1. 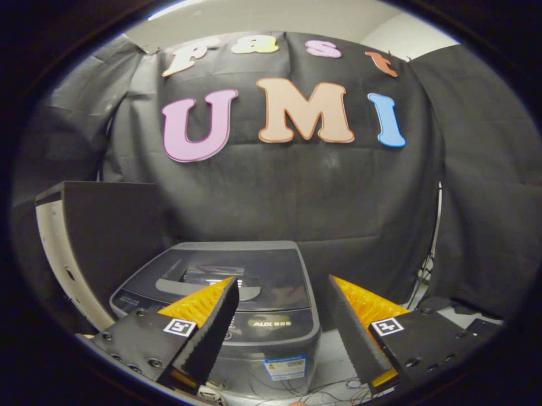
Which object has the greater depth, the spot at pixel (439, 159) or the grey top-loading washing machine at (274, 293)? spot at pixel (439, 159)
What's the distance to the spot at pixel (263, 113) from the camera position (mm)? 549
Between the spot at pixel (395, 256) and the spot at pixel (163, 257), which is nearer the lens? spot at pixel (163, 257)
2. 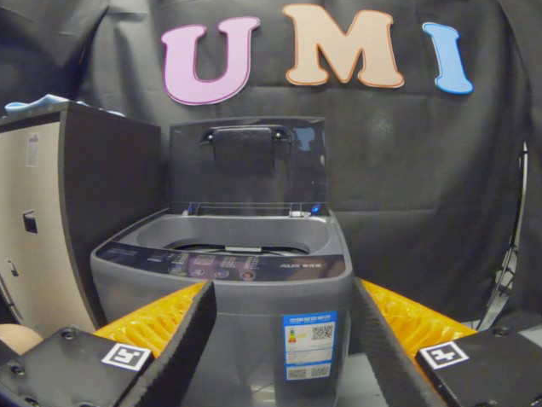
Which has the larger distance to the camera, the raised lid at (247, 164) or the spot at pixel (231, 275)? raised lid at (247, 164)
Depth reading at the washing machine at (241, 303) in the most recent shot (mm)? 303
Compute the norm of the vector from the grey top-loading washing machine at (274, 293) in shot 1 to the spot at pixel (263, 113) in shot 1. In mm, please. 583
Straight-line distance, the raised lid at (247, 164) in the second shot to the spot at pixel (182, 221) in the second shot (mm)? 192
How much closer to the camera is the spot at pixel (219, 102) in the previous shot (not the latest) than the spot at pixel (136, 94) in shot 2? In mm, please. 173
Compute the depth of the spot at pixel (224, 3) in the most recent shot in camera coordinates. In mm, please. 632
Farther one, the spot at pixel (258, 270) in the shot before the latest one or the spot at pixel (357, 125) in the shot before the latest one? spot at pixel (357, 125) in the shot before the latest one
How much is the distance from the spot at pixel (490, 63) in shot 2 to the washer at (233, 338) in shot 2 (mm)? 1126
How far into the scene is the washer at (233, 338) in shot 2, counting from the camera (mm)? 314
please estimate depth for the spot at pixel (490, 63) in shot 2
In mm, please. 616
